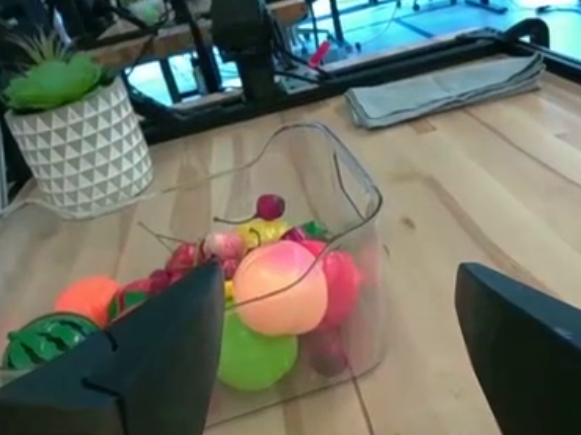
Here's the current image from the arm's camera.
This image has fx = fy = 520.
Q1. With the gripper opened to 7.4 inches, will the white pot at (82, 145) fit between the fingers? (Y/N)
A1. Y

